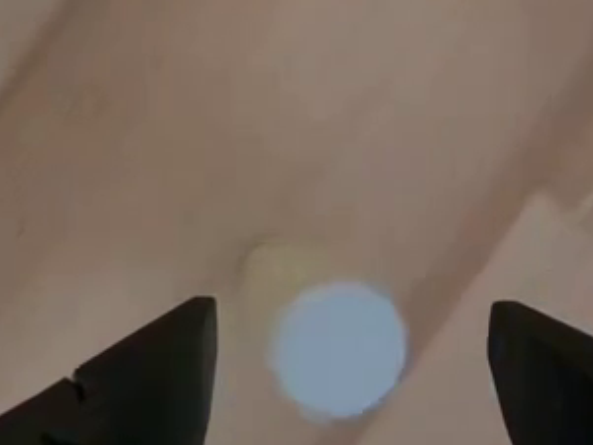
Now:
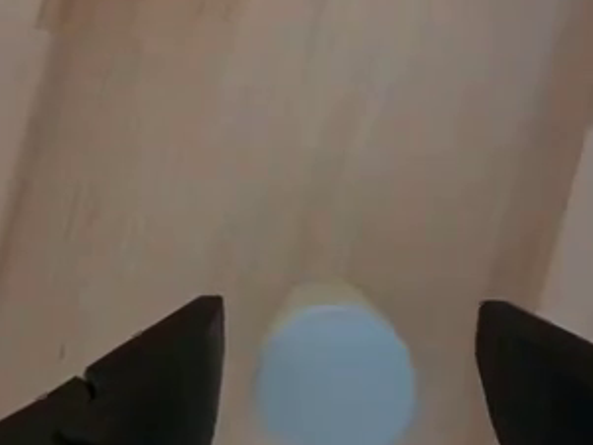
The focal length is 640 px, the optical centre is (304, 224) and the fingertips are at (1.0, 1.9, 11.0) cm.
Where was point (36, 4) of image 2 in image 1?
out of view
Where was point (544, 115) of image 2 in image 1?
[509, 169]
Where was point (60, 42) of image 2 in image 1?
out of view
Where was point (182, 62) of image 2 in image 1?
out of view
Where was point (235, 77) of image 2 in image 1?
[277, 32]
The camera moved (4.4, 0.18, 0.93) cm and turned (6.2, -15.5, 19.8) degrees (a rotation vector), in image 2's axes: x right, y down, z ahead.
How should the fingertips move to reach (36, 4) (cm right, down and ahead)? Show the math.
Same point in image 1: out of view, so can't triangulate
Estimated depth ≈ 16.6 cm
Right of the camera = (x - centre x) * depth / focal length = (36 - 304) * 16.6 / 640 = -7.0 cm
Down from the camera = (y - centre y) * depth / focal length = (4 - 224) * 16.6 / 640 = -5.7 cm
From the fingertips = (right, down, depth) - fingertips = (-7.0, -5.7, 16.6) - (1.0, 1.9, 11.0) = (-8.0, -7.6, 5.6) cm
Between the fingers? no
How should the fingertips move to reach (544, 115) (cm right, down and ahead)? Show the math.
Same point in image 1: (509, 169)
Lens distortion: small
Without the rotation = (509, 169) rotated by (-6.2, 15.5, -19.8) degrees = (693, 128)
Disparity in x = 693 - 544 = 149 px
Pixels from centre = 693 - 304 = 389 px
Depth = (focal length * move right - pixels from centre * move ahead) / disparity = (640 * 4.4 - 389 * 0.93) / 149 = (2816 - 361.77) / 149 = 2454.23 / 149 = 16.5 cm
Right of the camera = (x - centre x) * depth / focal length = (544 - 304) * 16.5 / 640 = 6.2 cm
Down from the camera = (y - centre y) * depth / focal length = (115 - 224) * 16.5 / 640 = -2.8 cm
From the fingertips = (right, down, depth) - fingertips = (6.2, -2.8, 16.5) - (1.0, 1.9, 11.0) = (5.2, -4.7, 5.5) cm
Between the fingers? no
